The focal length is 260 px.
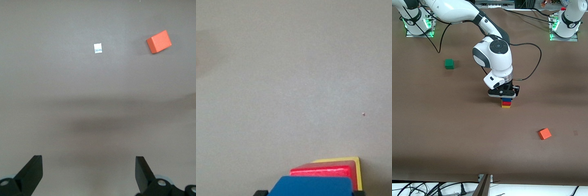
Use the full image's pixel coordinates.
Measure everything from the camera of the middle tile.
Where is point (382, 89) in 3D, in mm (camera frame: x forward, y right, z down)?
(285, 101, -10)

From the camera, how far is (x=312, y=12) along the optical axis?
0.326 m

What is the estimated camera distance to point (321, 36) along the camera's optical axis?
31.8cm

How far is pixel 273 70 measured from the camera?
1.090 feet

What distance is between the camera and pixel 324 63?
312 millimetres

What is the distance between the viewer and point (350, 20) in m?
0.309

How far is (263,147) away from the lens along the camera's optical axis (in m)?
0.321

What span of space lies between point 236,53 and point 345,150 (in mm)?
189

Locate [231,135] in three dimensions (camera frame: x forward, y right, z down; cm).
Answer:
(33.8, -7.9, 4.9)

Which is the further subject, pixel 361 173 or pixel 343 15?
pixel 343 15

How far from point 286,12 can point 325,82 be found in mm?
105

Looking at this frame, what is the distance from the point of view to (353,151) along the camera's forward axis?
0.285 m

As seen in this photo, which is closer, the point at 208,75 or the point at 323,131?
the point at 323,131

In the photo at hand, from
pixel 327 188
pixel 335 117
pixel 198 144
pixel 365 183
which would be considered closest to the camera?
pixel 327 188

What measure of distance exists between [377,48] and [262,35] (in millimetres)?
148

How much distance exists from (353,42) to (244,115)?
0.162 metres

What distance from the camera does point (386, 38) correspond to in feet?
0.958
